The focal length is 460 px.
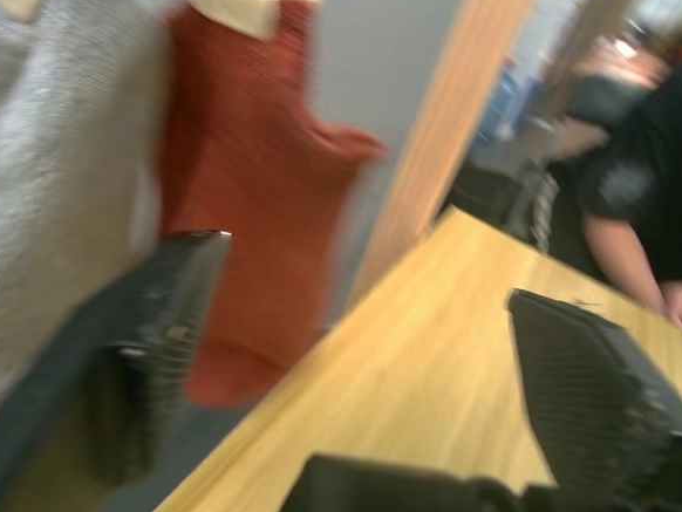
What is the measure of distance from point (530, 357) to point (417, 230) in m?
0.362

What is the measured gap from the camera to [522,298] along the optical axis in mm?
103

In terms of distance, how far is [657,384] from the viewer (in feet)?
0.229

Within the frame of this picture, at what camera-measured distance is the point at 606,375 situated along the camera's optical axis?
0.240 feet

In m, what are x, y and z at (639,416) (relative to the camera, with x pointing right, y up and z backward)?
(0.045, -0.024, -0.069)

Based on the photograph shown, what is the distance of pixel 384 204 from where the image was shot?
43.2 cm

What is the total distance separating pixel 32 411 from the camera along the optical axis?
55 mm

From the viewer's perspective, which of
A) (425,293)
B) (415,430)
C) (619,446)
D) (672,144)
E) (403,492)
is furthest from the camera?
(672,144)

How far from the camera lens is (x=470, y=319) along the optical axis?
0.373 metres

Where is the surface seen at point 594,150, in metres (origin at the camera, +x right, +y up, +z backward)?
(0.481, 0.200, -0.861)

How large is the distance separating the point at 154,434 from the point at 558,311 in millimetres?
76

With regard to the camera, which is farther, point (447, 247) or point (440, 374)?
point (447, 247)

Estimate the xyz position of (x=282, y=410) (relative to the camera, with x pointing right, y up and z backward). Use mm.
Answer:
(-36, -96, -286)

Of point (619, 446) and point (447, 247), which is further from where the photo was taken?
point (447, 247)

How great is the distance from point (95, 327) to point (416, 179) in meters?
0.382

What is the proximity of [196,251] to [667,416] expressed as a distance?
0.261 ft

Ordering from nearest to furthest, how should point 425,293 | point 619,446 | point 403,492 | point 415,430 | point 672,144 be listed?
1. point 403,492
2. point 619,446
3. point 415,430
4. point 425,293
5. point 672,144

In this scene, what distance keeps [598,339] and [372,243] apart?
38.2 centimetres

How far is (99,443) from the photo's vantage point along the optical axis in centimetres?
6.6

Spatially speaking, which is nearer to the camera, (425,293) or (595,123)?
(425,293)

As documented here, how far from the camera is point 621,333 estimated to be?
0.079 m

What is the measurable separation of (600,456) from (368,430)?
221 mm

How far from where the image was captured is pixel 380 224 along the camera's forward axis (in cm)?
44.5
